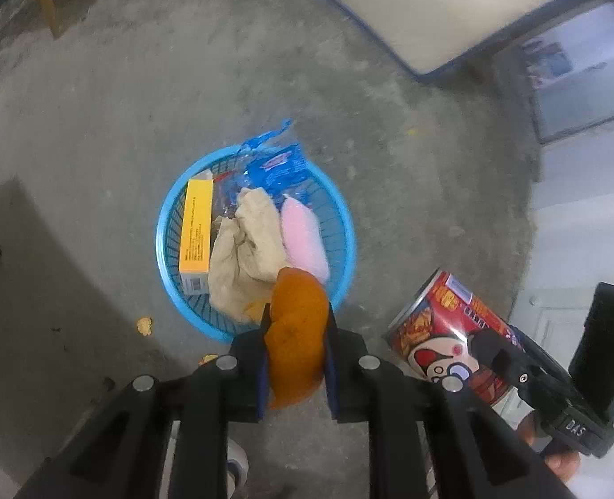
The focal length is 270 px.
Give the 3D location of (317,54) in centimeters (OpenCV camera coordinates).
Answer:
(3.4, -56.2, 64.5)

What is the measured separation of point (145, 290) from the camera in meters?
0.435

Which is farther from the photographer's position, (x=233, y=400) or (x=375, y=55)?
(x=375, y=55)

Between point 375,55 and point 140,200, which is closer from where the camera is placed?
point 140,200

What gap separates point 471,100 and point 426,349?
1.369 m

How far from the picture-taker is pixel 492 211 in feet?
3.042

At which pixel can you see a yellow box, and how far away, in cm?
[196,228], 26.3 cm

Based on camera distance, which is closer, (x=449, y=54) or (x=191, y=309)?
(x=191, y=309)

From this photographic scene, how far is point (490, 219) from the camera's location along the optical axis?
910 mm

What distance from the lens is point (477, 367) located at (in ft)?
0.410

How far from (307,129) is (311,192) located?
0.304m

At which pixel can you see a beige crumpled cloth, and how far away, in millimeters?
(244, 246), 292 millimeters

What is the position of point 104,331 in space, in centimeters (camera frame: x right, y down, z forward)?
(-37.8, 15.7, 39.1)

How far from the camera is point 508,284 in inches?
37.26

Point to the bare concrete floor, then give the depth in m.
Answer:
(110,109), 0.421 m

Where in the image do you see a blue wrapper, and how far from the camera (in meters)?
(279, 170), 0.322 meters

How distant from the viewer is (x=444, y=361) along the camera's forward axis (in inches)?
5.34

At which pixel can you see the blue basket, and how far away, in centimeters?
(344, 246), 36.5 centimeters

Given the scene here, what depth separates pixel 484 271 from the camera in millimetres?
854

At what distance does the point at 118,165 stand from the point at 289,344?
21.29 inches

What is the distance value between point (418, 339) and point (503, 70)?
252.4 cm

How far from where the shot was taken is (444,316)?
138 millimetres

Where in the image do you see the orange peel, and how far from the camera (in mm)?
[297,344], 86 mm
